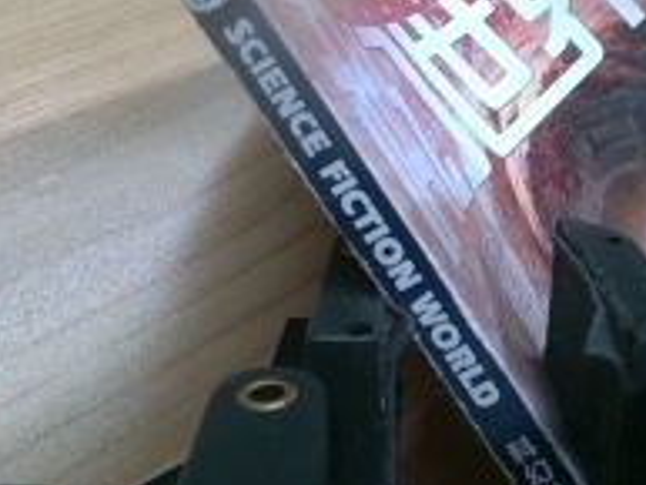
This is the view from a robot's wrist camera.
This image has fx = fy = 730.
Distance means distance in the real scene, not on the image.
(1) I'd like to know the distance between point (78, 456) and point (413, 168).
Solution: 8 centimeters
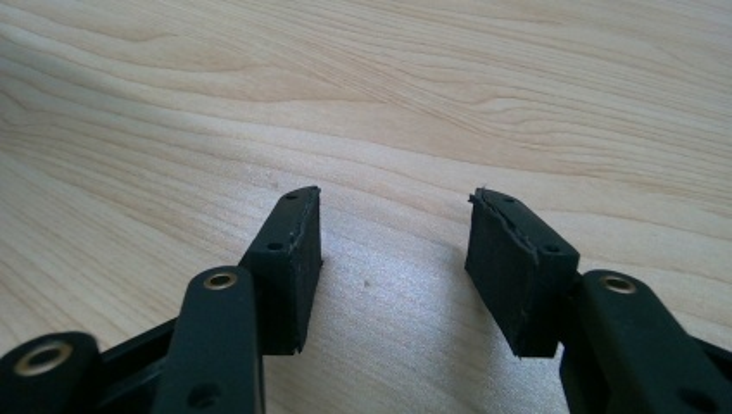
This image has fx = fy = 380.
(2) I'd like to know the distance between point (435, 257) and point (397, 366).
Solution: 3 centimeters
